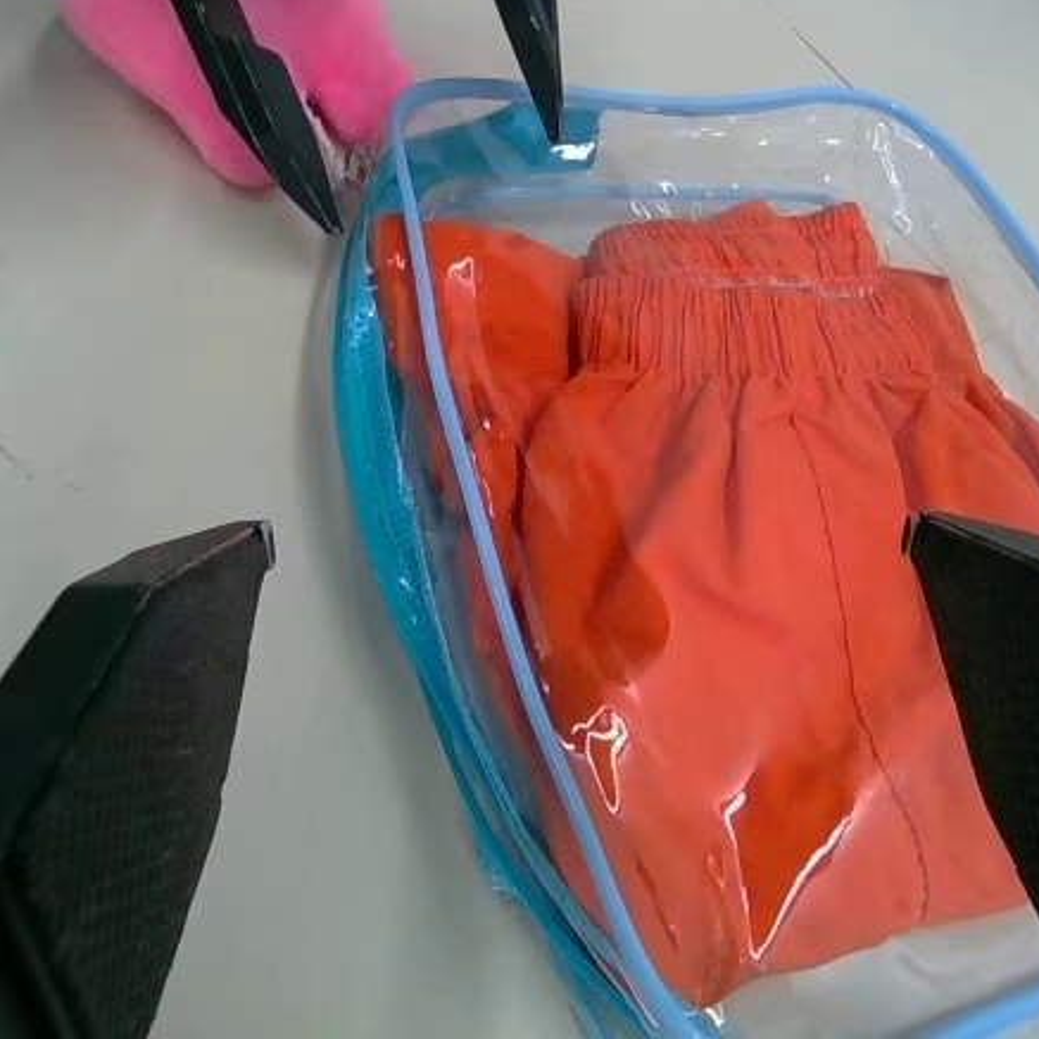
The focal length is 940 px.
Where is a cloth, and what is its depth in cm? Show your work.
Position in the image: (714, 410)
Edges: (706, 223), (929, 925)
Size in pixels = sqrt((929 - 706)^2 + (925 - 223)^2) = 737 px
Real size ≈ 18.6 cm
Depth = focal length * real size / size in pixels = 940 * 18.6 / 737 = 23.7 cm
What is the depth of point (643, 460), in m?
0.21
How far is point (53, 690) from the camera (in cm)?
6.4
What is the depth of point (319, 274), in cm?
25.4
